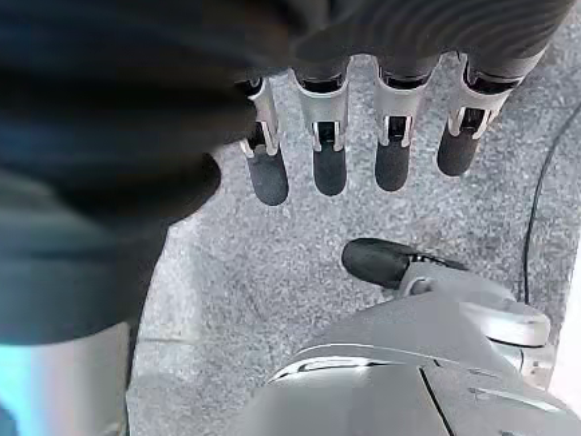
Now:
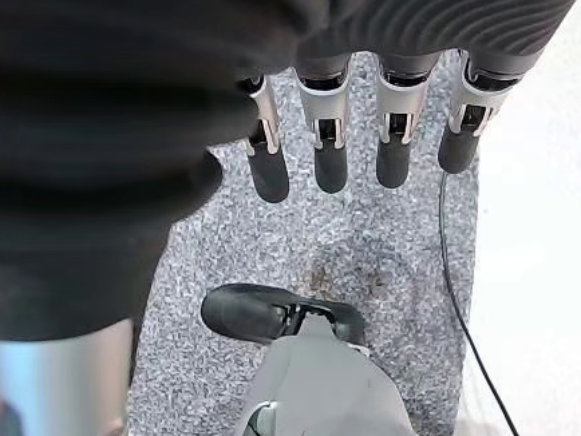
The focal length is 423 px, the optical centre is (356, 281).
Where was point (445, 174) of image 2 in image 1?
[554, 155]
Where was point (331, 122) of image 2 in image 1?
on the gripper
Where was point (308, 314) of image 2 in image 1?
[429, 262]
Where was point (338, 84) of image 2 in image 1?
on the gripper
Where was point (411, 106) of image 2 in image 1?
on the gripper
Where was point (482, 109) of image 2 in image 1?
on the gripper
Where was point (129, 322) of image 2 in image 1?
on the gripper
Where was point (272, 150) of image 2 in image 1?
on the gripper
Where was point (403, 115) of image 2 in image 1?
on the gripper
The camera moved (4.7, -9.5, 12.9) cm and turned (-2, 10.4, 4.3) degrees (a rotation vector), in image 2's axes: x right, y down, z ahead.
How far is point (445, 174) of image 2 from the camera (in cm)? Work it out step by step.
In image 1: (554, 155)
Lens distortion: small
With the camera's turn undone = (554, 155) rotated by (2, -10.4, -4.3) degrees = (459, 136)
Parallax in y = 136 - 174 = -38 px
Pixels from centre = 136 - 281 = -145 px
Depth = (focal length * move down - pixels from centre * move ahead) / parallax = (423 * (-9.5) - (-145) * 12.9) / (-38) = (-4018.5 - (-1870.5)) / (-38) = -2148 / (-38) = 56.5 cm
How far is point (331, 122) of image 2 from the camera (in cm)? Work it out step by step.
In image 1: it moves with the camera, so can't triangulate
Estimated depth: about 15.0 cm
